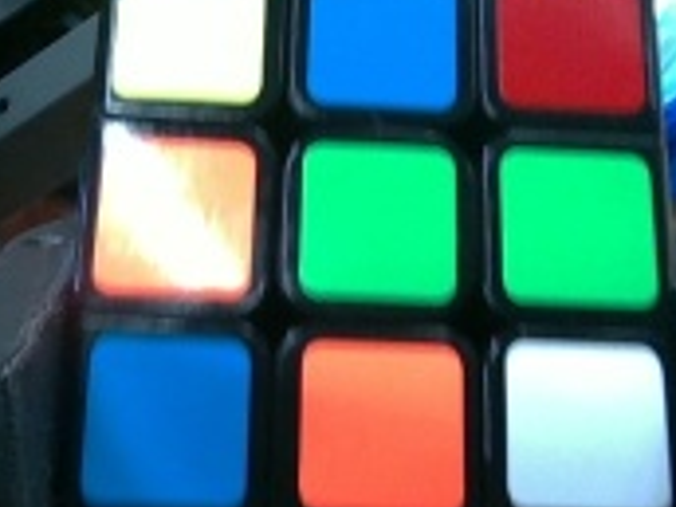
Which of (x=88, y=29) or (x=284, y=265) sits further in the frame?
(x=88, y=29)

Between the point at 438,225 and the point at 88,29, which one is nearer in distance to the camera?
the point at 438,225

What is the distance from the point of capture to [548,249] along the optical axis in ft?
0.280

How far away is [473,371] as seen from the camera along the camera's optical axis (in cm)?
8.3

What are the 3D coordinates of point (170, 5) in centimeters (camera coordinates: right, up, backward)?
(-1.7, 2.6, -8.7)

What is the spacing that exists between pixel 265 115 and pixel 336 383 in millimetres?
27

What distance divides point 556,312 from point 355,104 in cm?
2.8

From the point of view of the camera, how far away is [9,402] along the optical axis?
6.6cm

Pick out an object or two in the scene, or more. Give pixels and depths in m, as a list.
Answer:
- cube (375,225): 0.083 m

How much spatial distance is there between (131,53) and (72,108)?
4.6 cm

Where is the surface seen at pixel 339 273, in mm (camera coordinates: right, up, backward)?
(0, -2, -82)

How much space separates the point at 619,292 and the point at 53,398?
55 mm

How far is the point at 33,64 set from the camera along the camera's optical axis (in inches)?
5.11

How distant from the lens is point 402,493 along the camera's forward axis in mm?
81

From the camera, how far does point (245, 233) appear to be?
8.1 centimetres

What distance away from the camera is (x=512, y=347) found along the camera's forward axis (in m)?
0.083

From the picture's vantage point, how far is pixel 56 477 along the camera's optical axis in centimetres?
8.5
